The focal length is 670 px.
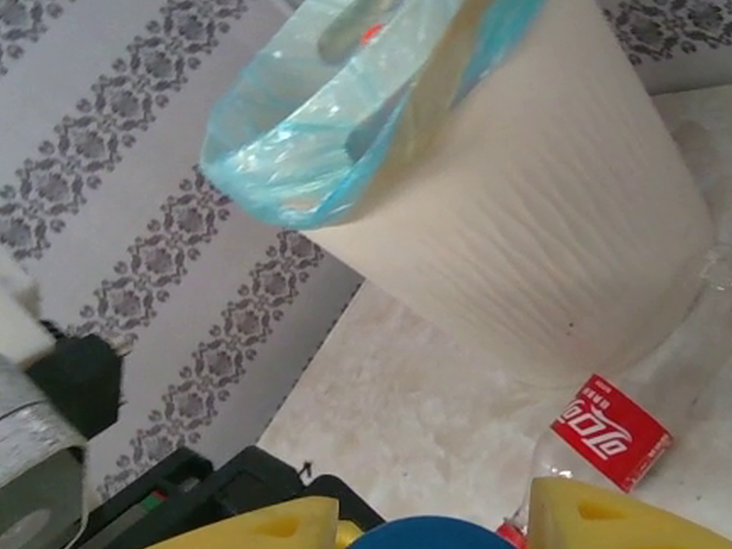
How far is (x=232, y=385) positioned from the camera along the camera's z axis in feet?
2.797

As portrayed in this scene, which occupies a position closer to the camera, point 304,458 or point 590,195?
point 590,195

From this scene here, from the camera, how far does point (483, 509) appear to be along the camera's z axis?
0.492 m

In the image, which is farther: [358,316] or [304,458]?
[358,316]

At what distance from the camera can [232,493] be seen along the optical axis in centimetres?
16.7

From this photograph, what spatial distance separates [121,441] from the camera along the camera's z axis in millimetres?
791

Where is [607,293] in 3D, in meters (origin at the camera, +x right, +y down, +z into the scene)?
(0.158, 0.013, 0.424)

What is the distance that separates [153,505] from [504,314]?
0.998ft

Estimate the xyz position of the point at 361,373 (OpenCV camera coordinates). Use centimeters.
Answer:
(-0.3, 10.7, 72.6)

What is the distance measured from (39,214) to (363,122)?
20.61 inches

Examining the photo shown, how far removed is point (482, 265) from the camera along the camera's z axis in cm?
40.1

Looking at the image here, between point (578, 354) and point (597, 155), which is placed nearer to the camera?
point (597, 155)

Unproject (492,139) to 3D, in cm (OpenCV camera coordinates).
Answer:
(6.7, -7.2, 34.9)

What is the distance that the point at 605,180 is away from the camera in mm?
391

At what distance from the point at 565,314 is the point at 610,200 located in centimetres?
8.2

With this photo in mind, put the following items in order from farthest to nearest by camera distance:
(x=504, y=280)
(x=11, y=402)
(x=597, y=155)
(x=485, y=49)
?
1. (x=504, y=280)
2. (x=597, y=155)
3. (x=485, y=49)
4. (x=11, y=402)

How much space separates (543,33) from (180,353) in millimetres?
608

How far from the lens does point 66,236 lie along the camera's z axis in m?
0.746

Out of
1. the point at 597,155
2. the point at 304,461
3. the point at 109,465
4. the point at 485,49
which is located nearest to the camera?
the point at 485,49

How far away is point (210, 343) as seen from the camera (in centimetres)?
83.5

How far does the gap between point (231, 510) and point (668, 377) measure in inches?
14.43

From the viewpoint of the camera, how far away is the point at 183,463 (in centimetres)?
18.1

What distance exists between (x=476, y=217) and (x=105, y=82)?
54.1 centimetres
